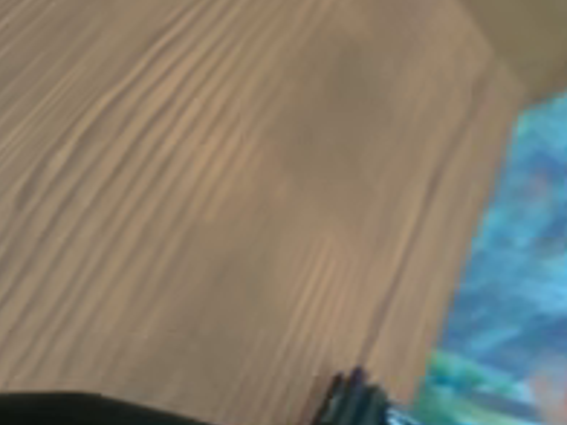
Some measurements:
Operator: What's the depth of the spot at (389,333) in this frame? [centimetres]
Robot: Approximately 59.2 centimetres.
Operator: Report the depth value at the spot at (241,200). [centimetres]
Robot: Close to 53.9 centimetres.
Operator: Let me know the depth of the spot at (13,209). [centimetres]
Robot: Depth: 42.2 centimetres.
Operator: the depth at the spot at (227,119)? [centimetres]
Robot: Looks like 55.7 centimetres.
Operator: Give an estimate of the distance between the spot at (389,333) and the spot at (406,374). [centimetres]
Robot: Best guess: 2.7 centimetres.
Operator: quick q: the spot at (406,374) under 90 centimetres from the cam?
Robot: Yes.
